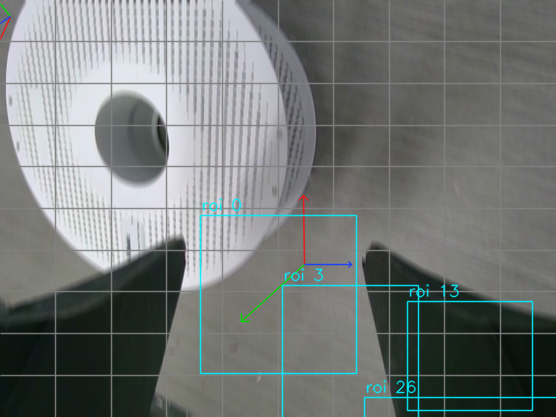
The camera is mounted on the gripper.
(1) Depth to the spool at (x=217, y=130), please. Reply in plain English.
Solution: Approximately 182 millimeters.
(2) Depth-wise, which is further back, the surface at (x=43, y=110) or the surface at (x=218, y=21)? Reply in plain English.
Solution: The surface at (x=43, y=110) is the farther one.
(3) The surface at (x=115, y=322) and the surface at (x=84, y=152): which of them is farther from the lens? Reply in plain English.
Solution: The surface at (x=84, y=152) is further.
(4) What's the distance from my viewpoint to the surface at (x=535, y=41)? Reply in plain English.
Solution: About 180 millimeters.
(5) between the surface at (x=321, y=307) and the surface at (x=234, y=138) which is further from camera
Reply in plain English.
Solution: That would be the surface at (x=321, y=307).
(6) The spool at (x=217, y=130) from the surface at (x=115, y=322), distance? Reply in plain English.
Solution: approx 118 millimeters
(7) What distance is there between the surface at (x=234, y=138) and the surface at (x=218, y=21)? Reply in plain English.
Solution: Straight line: 57 millimeters.
